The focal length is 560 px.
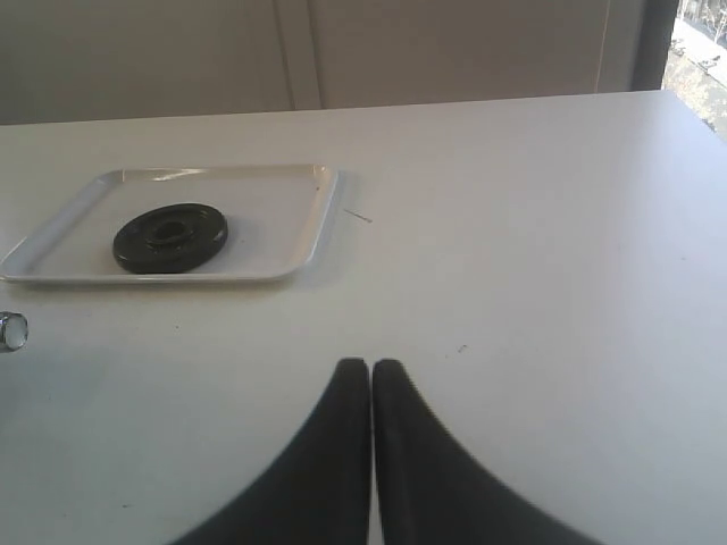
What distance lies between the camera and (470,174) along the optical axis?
57.3 cm

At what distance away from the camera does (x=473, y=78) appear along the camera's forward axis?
837 millimetres

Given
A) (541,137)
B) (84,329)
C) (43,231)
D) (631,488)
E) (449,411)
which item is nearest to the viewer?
(631,488)

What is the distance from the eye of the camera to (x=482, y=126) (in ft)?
2.210

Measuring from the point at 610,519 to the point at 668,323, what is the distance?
0.158 m

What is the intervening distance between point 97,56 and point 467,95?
1.833ft

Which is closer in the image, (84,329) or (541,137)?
(84,329)

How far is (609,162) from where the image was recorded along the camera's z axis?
57.2 centimetres

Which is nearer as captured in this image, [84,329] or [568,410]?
[568,410]

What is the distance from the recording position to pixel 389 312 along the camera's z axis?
404mm

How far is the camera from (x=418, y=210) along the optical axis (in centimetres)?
52.1

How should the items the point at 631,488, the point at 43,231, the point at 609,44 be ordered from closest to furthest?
the point at 631,488
the point at 43,231
the point at 609,44

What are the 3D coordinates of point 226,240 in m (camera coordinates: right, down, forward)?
(-0.120, -0.005, 0.500)

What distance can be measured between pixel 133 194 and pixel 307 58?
366mm

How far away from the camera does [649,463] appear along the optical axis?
291mm

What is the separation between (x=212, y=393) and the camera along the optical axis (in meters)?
0.353

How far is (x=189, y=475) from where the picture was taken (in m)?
0.306

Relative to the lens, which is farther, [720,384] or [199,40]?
[199,40]

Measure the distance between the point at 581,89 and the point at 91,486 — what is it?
80.4 centimetres

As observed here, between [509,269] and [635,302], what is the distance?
0.293 feet

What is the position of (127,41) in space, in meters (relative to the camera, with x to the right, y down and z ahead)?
(-0.344, -0.301, 0.831)

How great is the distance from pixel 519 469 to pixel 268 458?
134 mm

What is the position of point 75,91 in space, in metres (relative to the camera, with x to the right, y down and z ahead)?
(-0.444, -0.240, 0.877)
